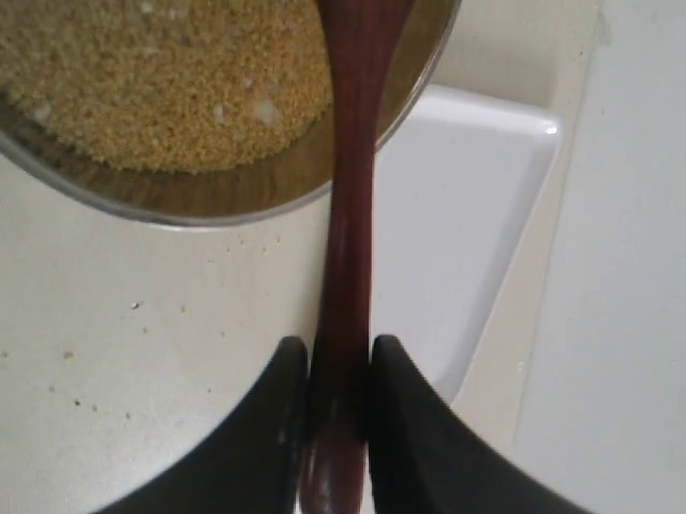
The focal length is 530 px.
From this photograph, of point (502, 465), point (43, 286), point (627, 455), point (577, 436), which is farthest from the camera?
point (577, 436)

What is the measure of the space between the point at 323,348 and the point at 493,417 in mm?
537

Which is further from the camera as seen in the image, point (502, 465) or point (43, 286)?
point (43, 286)

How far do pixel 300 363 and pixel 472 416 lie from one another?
18.99 inches

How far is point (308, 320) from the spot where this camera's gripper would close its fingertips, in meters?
0.165

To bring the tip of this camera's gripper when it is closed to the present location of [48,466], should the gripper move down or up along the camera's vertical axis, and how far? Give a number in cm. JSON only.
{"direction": "down", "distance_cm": 5.9}

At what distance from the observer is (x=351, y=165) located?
0.104 metres

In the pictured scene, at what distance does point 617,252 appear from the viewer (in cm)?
43.8

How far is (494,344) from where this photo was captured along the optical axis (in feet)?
1.611

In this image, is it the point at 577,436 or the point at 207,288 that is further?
the point at 577,436

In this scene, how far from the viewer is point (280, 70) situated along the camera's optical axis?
0.153 m

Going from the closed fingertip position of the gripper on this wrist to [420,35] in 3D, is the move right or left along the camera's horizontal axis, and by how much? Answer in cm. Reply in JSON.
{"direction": "right", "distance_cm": 2.6}

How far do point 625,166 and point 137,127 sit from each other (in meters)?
0.376

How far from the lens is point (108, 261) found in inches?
7.45

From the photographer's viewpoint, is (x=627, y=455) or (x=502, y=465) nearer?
(x=502, y=465)

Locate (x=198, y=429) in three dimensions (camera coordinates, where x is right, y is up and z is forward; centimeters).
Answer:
(-7.0, -9.6, 26.0)

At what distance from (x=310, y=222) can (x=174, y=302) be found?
72 mm

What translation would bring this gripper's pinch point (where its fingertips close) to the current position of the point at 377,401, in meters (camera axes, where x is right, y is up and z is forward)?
(0.007, 0.001, -0.023)

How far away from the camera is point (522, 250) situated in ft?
1.455

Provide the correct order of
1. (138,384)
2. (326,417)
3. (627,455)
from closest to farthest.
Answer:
(326,417), (138,384), (627,455)

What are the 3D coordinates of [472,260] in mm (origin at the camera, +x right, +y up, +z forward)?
(95, -19, 384)

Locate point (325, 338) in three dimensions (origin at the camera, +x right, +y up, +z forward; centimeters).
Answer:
(-0.3, -2.1, 10.6)

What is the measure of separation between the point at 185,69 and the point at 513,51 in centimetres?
23.5

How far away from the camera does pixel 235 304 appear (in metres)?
0.241

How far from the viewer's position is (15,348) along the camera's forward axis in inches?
7.06

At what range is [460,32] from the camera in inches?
10.61

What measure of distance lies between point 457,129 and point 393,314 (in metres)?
0.122
